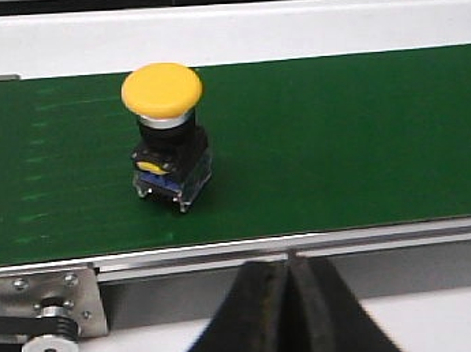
The real width of the yellow button seen at column 161, row 90 is roughly 3.8 cm.
Relative to the camera, the yellow button seen at column 161, row 90 sits at a depth of 32.0 cm.
